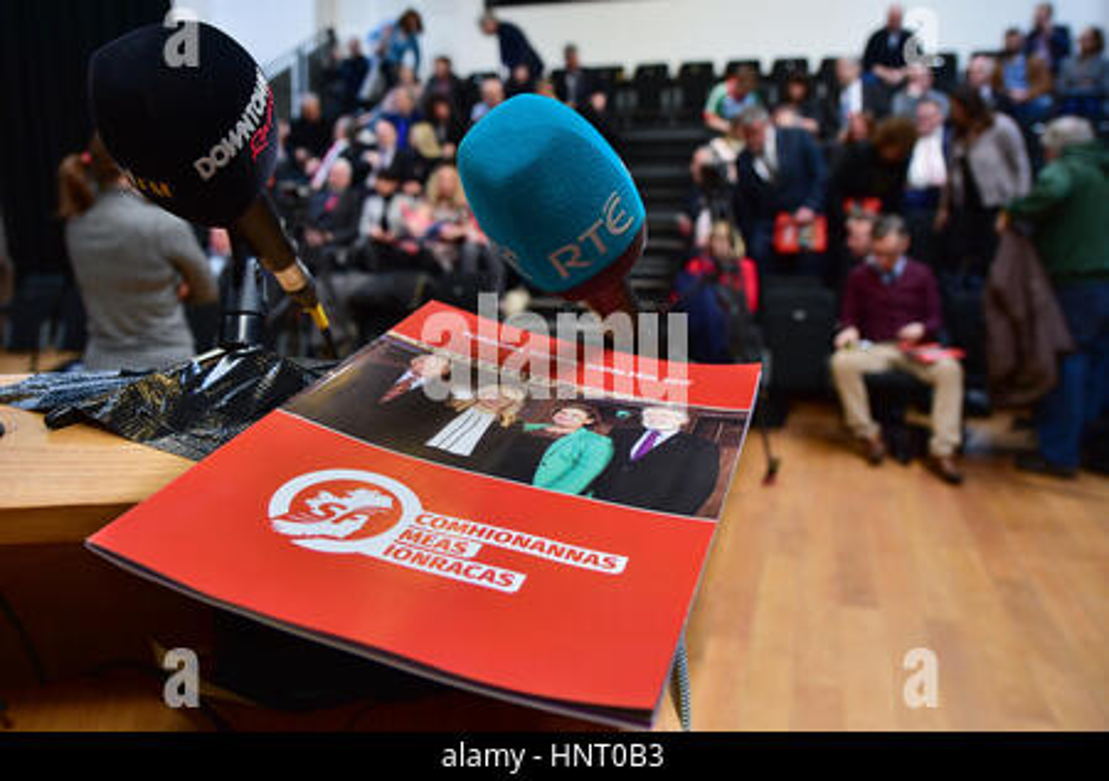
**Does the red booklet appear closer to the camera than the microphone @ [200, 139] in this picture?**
yes

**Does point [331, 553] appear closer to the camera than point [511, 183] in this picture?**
yes

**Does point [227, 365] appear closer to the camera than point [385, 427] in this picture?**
no

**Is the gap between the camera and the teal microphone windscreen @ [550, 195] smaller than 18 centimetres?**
no

